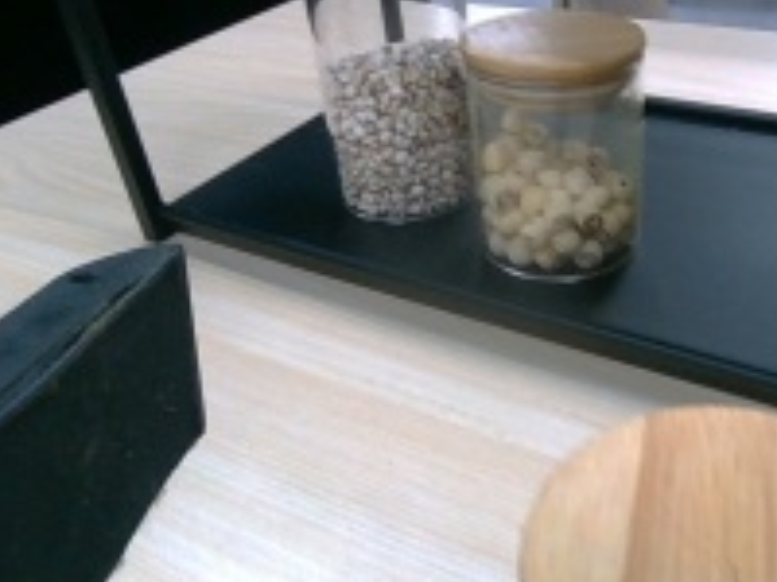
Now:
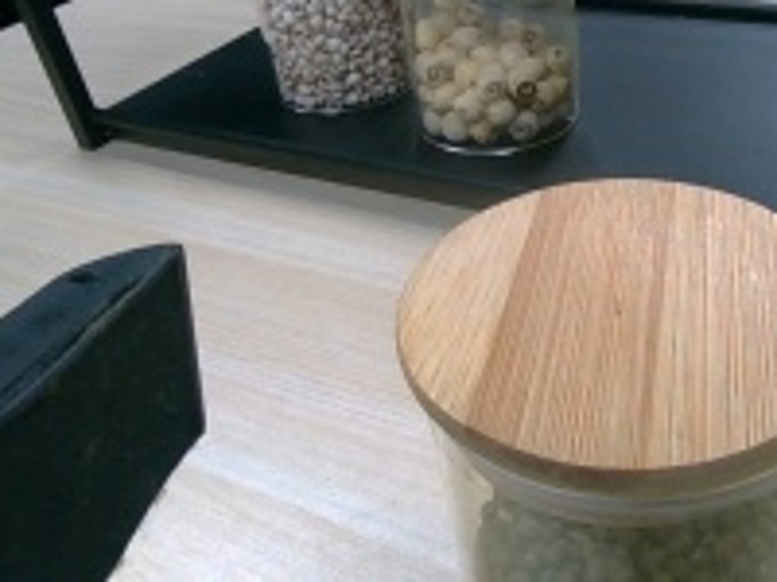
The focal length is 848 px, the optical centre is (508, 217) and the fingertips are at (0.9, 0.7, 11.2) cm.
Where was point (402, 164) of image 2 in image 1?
[466, 290]
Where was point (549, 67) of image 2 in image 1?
[614, 196]
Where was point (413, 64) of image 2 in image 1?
[479, 183]
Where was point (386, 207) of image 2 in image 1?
[448, 329]
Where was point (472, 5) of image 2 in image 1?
[538, 127]
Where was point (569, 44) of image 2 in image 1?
[633, 173]
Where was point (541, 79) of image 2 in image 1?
[607, 209]
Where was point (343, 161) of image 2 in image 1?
[409, 282]
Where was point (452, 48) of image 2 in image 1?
[519, 174]
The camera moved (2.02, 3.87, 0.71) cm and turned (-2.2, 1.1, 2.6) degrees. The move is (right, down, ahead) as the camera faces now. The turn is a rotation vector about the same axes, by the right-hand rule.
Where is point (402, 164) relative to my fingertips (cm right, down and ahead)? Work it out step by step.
Same point in image 1: (466, 290)
Lens distortion: small
Without the rotation = (466, 290) rotated by (2.2, -1.1, -2.6) degrees = (452, 260)
Shift in y = 260 - 164 = 96 px
Pixels from centre = 260 - 217 = 43 px
Depth = (focal length * move down - pixels from centre * move ahead) / shift = (848 * 3.87 - 43 * 0.71) / 96 = (3281.76 - 30.53) / 96 = 3251.23 / 96 = 33.9 cm
Right of the camera = (x - centre x) * depth / focal length = (402 - 508) * 33.9 / 848 = -4.2 cm
Down from the camera = (y - centre y) * depth / focal length = (164 - 217) * 33.9 / 848 = -2.1 cm
From the fingertips = (right, down, depth) - fingertips = (-4.2, -2.1, 33.9) - (0.9, 0.7, 11.2) = (-5.1, -2.8, 22.7) cm
Between the fingers? no
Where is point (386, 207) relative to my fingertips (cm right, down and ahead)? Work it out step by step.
Same point in image 1: (448, 329)
Lens distortion: small
Without the rotation = (448, 329) rotated by (2.2, -1.1, -2.6) degrees = (436, 299)
Shift in y = 299 - 207 = 92 px
Pixels from centre = 299 - 217 = 82 px
Depth = (focal length * move down - pixels from centre * move ahead) / shift = (848 * 3.87 - 82 * 0.71) / 92 = (3281.76 - 58.22) / 92 = 3223.54 / 92 = 35.0 cm
Right of the camera = (x - centre x) * depth / focal length = (386 - 508) * 35.0 / 848 = -5.0 cm
Down from the camera = (y - centre y) * depth / focal length = (207 - 217) * 35.0 / 848 = -0.4 cm
From the fingertips = (right, down, depth) - fingertips = (-5.0, -0.4, 35.0) - (0.9, 0.7, 11.2) = (-5.9, -1.1, 23.8) cm
Between the fingers? no
